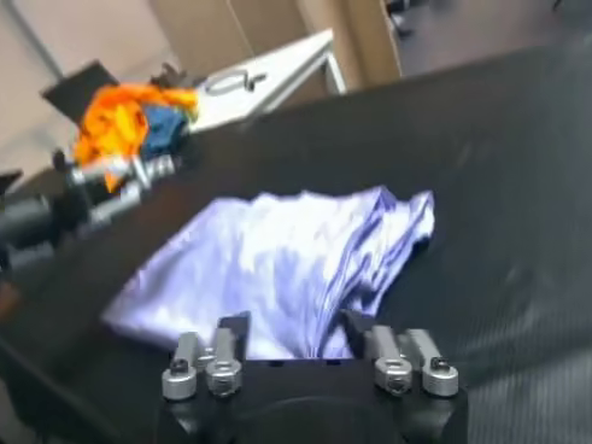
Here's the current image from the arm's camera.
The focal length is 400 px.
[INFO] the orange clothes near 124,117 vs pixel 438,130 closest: Pixel 438,130.
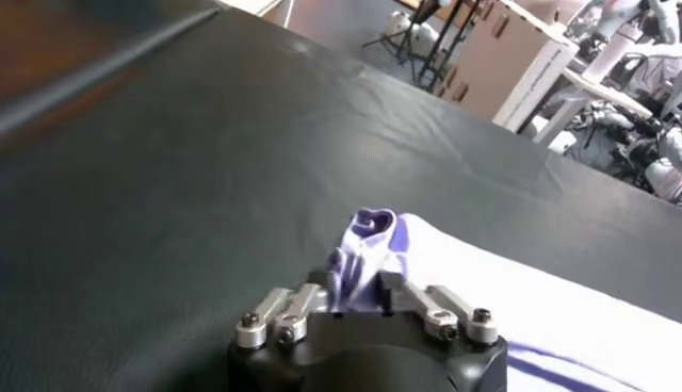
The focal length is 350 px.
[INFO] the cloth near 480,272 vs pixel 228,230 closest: Pixel 228,230.
